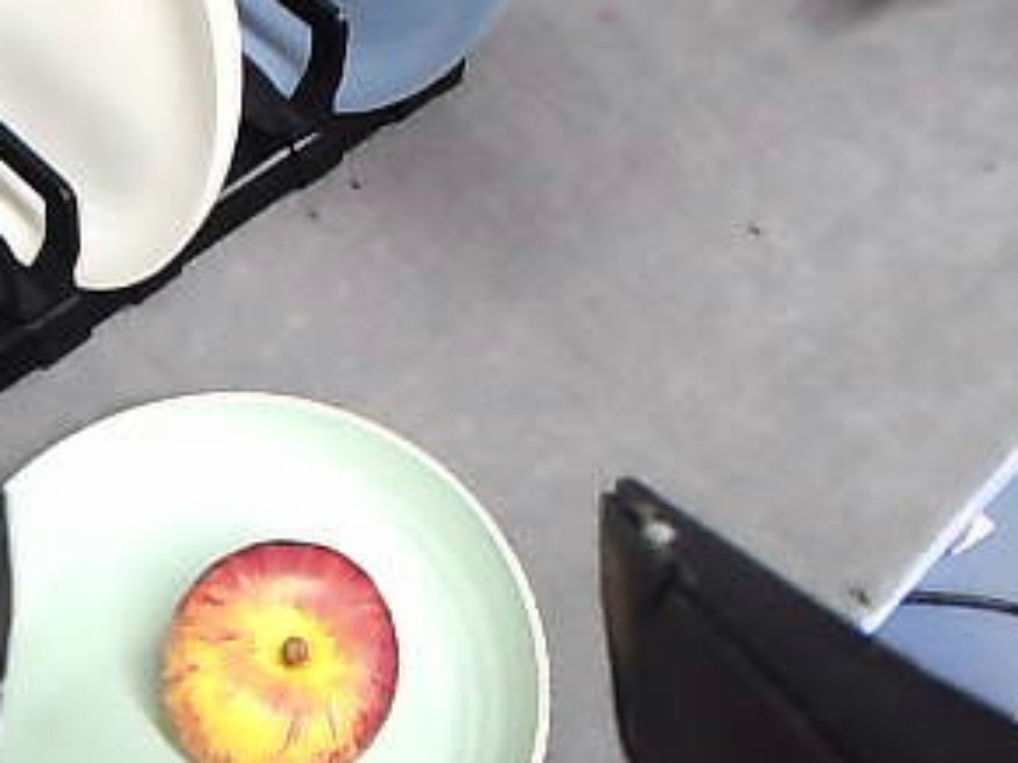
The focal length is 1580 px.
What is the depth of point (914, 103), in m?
0.702
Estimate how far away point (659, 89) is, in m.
0.703
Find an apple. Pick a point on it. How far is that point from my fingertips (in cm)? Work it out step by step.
Where the fingertips would meet: pixel (308, 540), depth: about 13.3 cm
Apple: pixel (278, 670), depth: about 46.6 cm
Forward = object depth - fingertip depth = 46.6 - 13.3 = 33.3 cm
Right of the fingertips: about -0.9 cm
Down from the fingertips: about 10.5 cm
Straight-line distance = sqrt(forward^2 + right^2 + down^2) = sqrt(33.3^2 + (-0.9)^2 + 10.5^2) = 34.9 cm
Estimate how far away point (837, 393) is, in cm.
60.5
